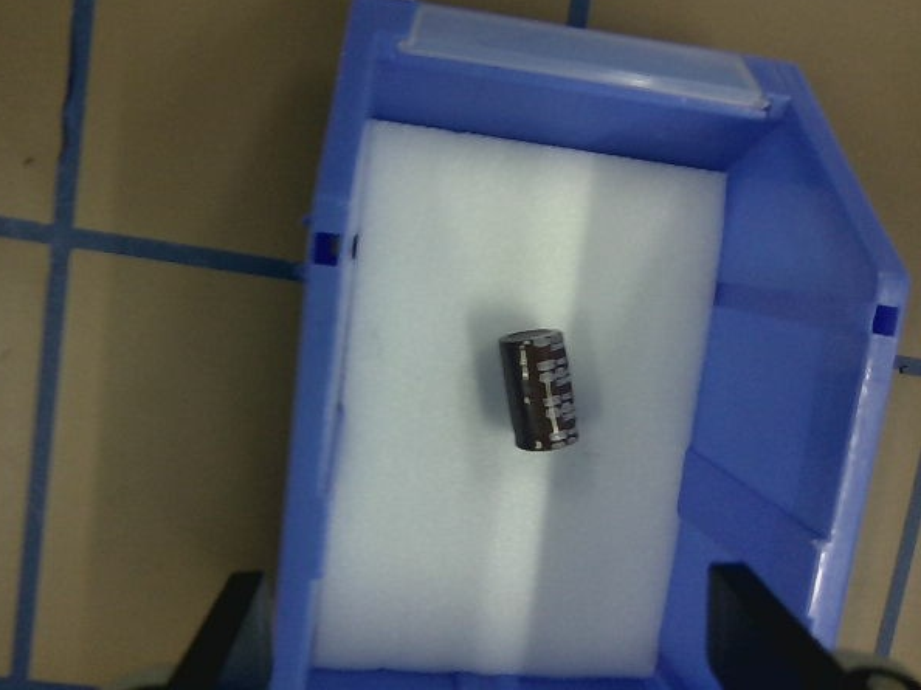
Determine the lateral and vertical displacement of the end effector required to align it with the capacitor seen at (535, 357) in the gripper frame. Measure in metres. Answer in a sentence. Go 0.036 m right and 0.024 m up.
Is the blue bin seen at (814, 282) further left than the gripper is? no
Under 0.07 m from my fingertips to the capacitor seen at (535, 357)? no
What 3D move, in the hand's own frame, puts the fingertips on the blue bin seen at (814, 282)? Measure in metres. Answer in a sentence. The gripper should go 0.144 m right, 0.060 m up and 0.137 m forward.
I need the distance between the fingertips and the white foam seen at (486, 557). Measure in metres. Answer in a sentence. It measures 0.217 m.
